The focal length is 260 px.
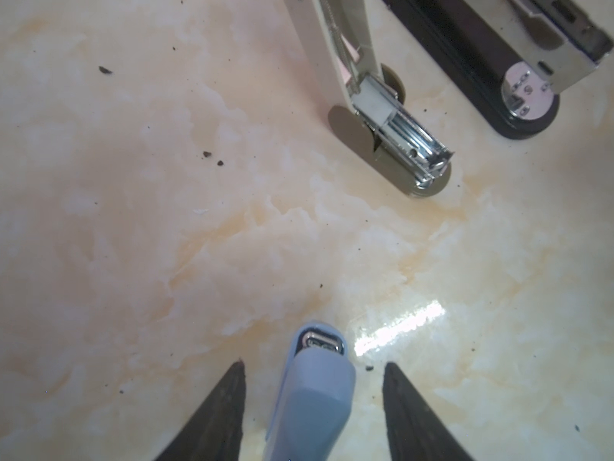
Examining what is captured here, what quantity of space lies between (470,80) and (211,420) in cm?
17.5

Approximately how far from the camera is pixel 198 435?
0.063 metres

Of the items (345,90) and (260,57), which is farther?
(260,57)

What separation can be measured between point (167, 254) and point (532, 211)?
0.193 metres

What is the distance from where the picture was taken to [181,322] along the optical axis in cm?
12.9

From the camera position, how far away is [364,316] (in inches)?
5.20

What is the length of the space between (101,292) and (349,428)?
0.139m

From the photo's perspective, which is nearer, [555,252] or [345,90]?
[345,90]

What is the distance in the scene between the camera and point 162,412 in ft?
0.418

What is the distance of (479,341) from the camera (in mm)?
134

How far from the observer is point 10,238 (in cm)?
12.8

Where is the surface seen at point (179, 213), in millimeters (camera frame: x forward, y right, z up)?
(131, -64, 8)

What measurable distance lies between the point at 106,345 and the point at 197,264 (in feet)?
0.185

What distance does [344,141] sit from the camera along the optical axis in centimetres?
13.1

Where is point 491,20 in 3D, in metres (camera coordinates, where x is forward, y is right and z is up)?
(0.114, 0.083, 0.088)

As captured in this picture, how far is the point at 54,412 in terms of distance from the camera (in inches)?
4.95
